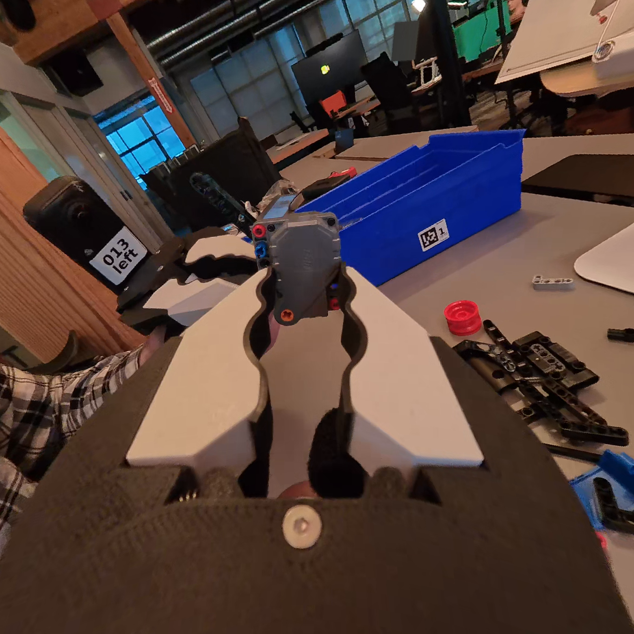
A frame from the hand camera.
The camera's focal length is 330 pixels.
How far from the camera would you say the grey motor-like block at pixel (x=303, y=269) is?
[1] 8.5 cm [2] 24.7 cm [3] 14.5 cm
3

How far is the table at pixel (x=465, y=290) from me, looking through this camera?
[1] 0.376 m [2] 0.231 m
1

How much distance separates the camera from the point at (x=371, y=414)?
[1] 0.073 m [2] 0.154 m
1

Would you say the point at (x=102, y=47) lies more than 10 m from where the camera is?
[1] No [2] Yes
1

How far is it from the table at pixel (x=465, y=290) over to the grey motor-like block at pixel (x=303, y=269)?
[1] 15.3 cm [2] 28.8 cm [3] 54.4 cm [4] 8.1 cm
2

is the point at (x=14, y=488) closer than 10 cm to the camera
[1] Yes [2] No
2

